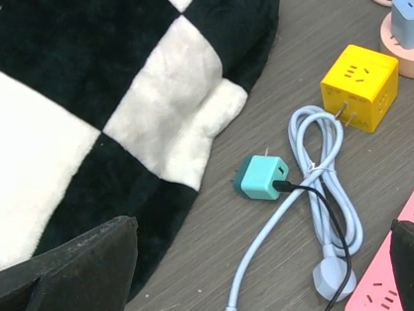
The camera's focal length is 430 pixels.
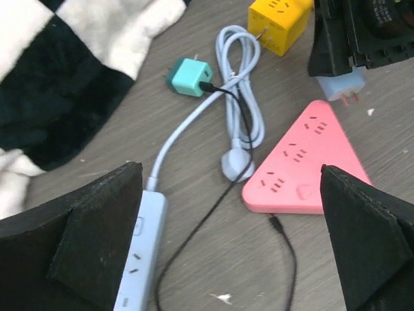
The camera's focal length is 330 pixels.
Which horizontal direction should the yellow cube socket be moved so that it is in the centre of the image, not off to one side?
Left.
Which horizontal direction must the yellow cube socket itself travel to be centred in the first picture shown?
Left.
